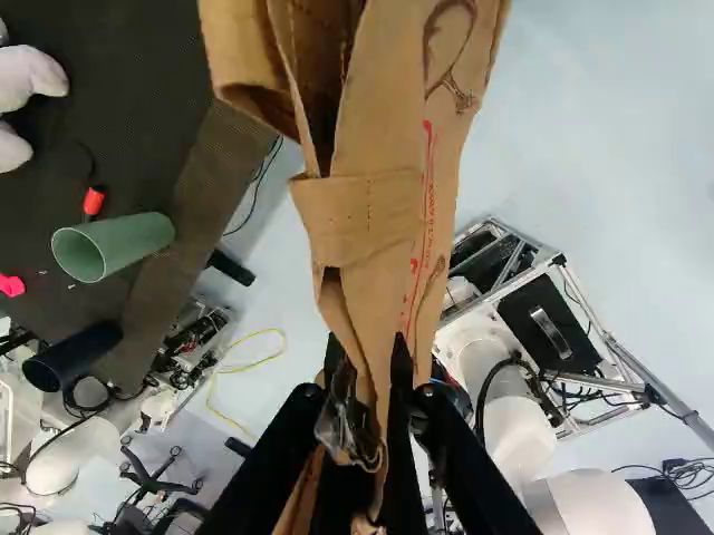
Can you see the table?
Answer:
yes
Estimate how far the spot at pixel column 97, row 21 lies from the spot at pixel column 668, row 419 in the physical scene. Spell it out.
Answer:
two hundred fifty-nine centimetres
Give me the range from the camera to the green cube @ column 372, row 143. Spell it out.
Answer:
not found
